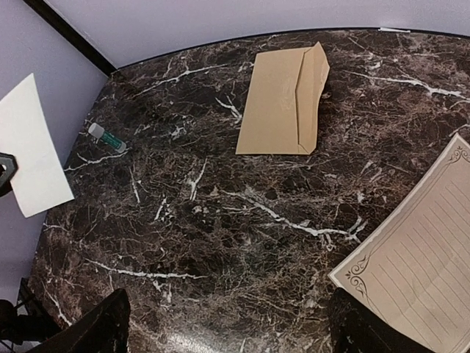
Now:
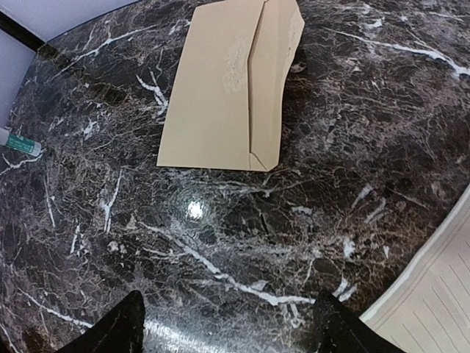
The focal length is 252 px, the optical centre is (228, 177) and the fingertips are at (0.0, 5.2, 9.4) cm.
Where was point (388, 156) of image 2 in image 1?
[382, 144]
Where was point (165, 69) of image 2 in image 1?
[238, 94]
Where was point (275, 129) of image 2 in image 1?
[313, 130]
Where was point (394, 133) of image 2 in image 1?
[386, 131]
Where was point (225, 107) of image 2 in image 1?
[282, 118]
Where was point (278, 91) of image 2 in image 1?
[315, 108]
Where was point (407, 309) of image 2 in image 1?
[402, 233]
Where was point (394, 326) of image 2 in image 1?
[394, 244]
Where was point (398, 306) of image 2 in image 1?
[394, 230]
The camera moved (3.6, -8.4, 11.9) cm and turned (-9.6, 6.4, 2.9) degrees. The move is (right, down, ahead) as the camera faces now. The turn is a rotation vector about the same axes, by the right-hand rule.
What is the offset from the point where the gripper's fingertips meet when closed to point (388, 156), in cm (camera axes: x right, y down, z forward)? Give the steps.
Match in image 1: (382, 144)
Lens distortion: too large to triangulate
Depth by eye: about 17.2 cm
Right of the camera: about 12.8 cm
Down from the camera: about -1.6 cm
From the fingertips = (right, down, depth) - fingertips = (12.8, -1.6, 17.2) - (0.0, 5.2, 9.4) = (12.8, -6.8, 7.8) cm
Between the fingers? no
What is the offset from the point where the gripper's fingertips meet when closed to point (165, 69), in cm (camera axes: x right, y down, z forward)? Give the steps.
Match in image 1: (238, 94)
Lens distortion: too large to triangulate
Depth by eye: about 27.1 cm
Right of the camera: about -7.3 cm
Down from the camera: about -12.6 cm
From the fingertips = (right, down, depth) - fingertips = (-7.3, -12.6, 27.1) - (0.0, 5.2, 9.4) = (-7.3, -17.8, 17.7) cm
Between the fingers? no
